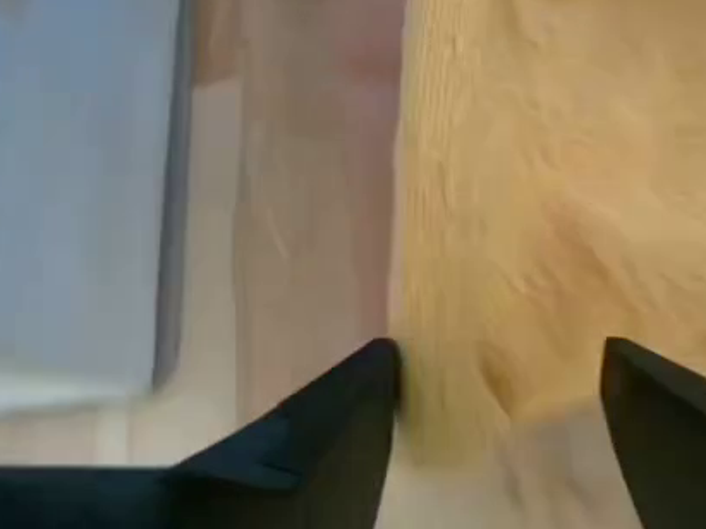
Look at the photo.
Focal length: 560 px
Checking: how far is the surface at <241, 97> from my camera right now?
0.237 m.
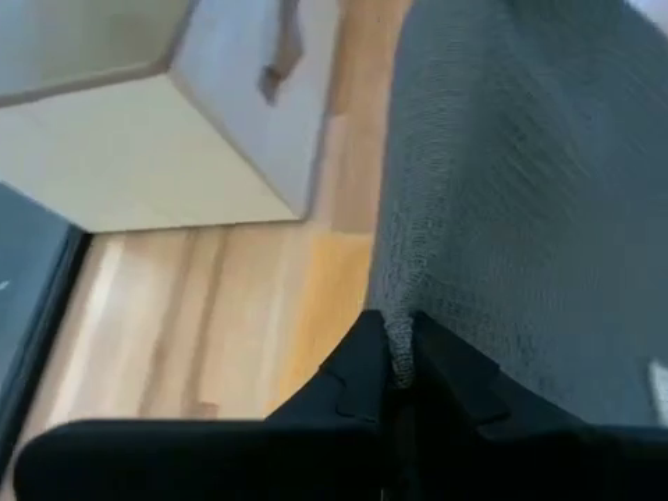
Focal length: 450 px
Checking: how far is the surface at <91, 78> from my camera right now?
0.286 m.
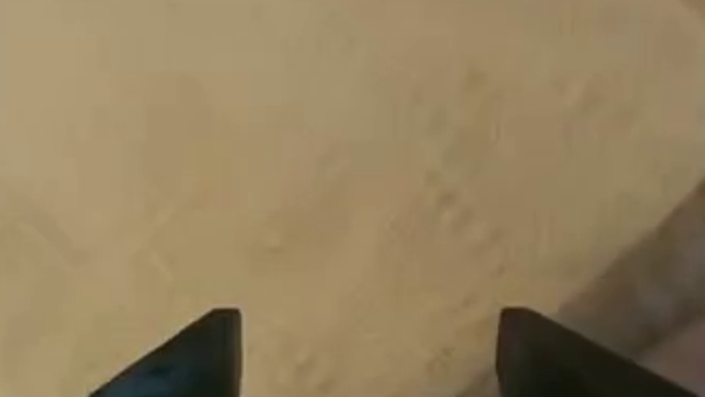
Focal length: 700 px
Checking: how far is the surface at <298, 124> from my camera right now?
0.143 m.
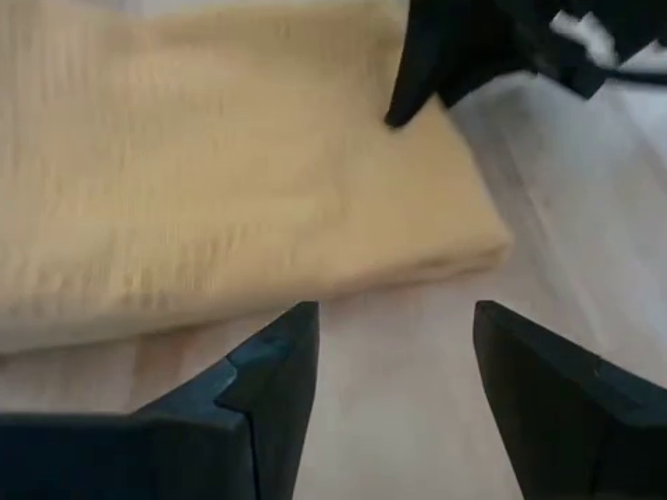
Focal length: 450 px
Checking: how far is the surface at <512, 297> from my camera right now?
0.211 m.
